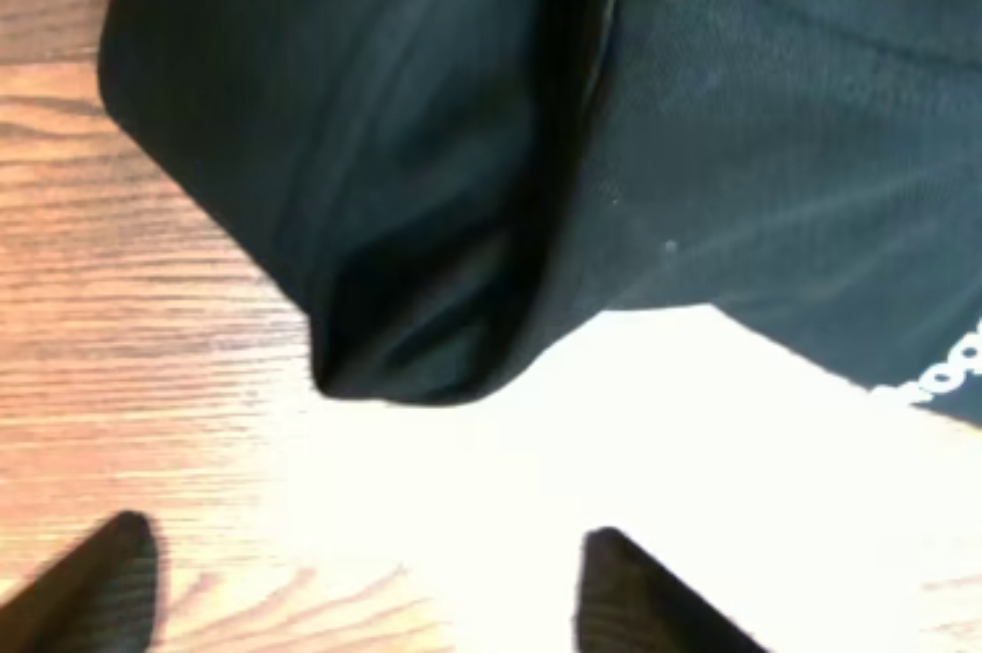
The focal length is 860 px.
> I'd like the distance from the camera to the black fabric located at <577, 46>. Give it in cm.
Approx. 17.4 centimetres
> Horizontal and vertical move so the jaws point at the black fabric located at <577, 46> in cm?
4.2 centimetres right and 3.4 centimetres up
